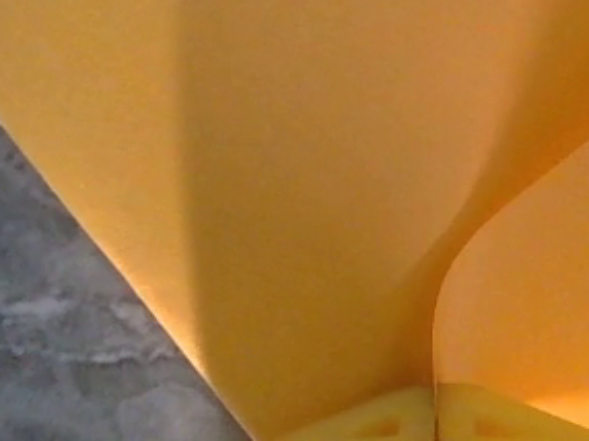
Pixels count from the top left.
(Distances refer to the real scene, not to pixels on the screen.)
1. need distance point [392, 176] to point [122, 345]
3.1cm.
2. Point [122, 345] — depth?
8.1cm.
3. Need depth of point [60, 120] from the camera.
7.3cm.
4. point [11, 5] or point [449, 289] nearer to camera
Point [11, 5].
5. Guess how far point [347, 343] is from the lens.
8.9cm.
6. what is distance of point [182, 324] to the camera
8.3cm.
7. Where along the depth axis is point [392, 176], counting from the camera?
8.5cm.
